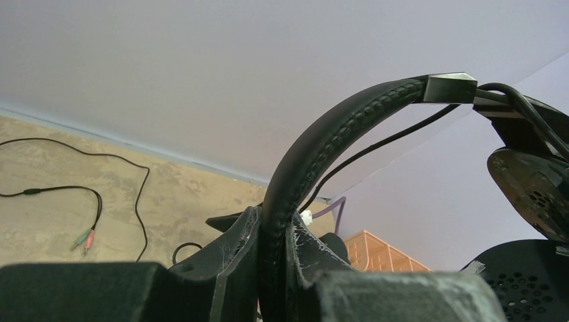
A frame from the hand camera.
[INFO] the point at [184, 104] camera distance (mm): 616
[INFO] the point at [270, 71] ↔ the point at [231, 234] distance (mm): 524
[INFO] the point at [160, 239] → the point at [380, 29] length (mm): 606
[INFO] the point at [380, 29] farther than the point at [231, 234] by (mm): 438
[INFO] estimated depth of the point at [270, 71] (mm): 580
